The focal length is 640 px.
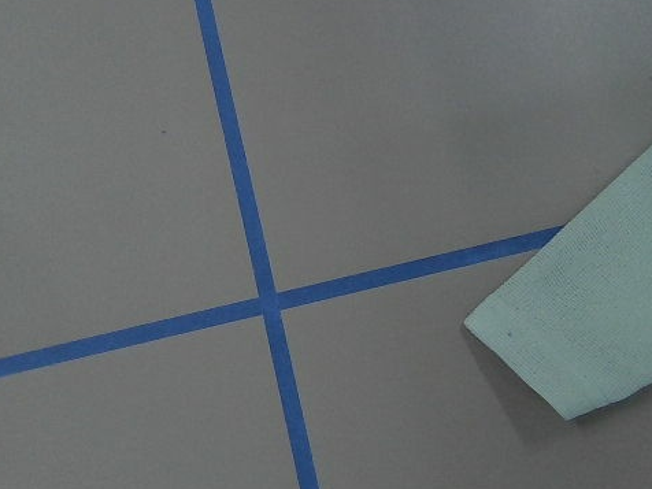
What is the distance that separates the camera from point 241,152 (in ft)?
1.218

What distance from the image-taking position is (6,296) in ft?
1.171

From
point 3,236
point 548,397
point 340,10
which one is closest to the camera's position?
point 548,397

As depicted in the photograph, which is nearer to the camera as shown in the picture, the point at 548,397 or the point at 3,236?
the point at 548,397

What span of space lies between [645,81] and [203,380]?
314 mm

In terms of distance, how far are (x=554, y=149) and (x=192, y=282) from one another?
224 mm

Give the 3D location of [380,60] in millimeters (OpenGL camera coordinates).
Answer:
(33, 111, -381)

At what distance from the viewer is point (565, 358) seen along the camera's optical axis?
34.2cm

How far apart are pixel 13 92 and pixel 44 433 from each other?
0.196 meters

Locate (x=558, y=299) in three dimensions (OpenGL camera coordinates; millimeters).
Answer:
(129, -30, -354)

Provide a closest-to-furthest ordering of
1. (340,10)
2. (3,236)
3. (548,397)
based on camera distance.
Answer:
(548,397) < (3,236) < (340,10)

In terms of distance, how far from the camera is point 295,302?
14.09 inches

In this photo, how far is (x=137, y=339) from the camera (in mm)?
354

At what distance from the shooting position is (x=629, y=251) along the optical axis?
0.360m

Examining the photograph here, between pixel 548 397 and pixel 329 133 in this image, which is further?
pixel 329 133

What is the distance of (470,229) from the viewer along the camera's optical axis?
0.365 metres

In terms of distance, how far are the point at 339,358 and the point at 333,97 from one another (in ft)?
0.498

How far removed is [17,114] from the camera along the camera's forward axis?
37.4cm

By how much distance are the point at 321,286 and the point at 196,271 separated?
71mm

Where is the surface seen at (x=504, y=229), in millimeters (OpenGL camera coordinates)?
(103, 9, -366)

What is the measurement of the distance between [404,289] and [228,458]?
0.132 m

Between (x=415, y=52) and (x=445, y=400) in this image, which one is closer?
(x=445, y=400)

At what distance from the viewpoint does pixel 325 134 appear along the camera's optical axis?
14.69 inches
